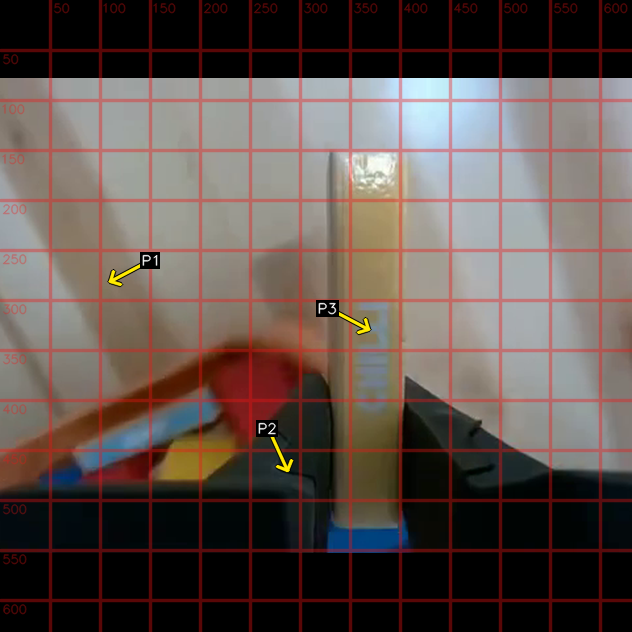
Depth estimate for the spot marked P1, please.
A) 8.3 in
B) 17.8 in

A)

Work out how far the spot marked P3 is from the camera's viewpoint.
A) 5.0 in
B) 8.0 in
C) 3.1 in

C)

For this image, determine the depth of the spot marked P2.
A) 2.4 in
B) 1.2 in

A)

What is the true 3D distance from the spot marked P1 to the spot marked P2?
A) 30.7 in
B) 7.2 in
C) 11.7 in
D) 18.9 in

B)

